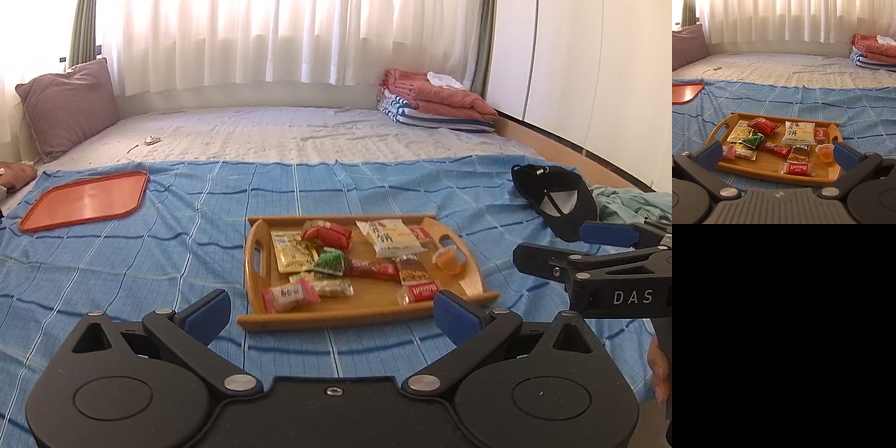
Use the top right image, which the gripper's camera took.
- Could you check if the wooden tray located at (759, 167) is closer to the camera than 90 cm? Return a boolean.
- true
